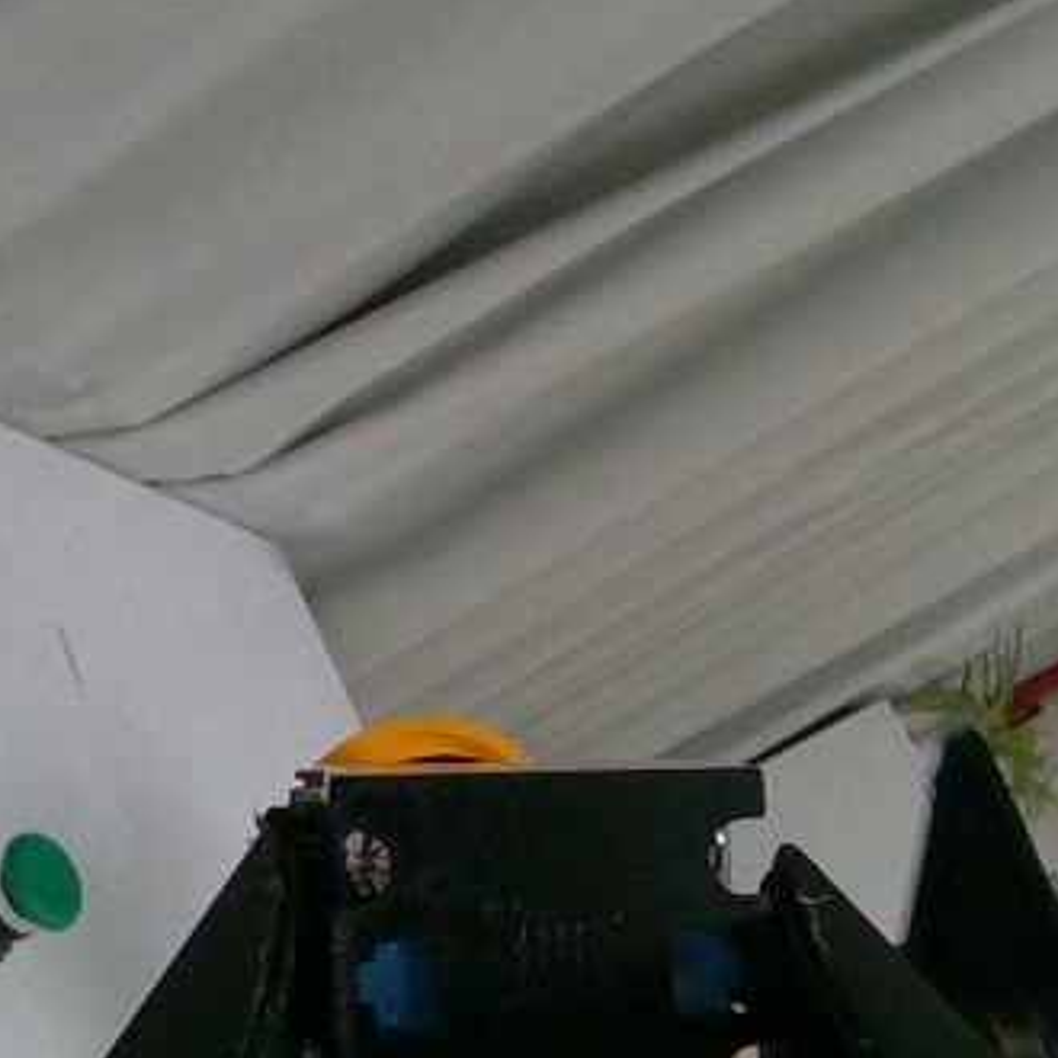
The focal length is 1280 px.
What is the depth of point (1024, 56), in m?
0.769
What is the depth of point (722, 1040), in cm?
9.0
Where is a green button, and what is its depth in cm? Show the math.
Position in the image: (36, 873)
Endpoints: (41, 835), (41, 924)
Size in pixels = 924 - 835 = 89 px
Real size ≈ 3.3 cm
Depth = focal length * real size / size in pixels = 1280 * 3.3 / 89 = 47.5 cm
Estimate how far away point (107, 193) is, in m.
0.606
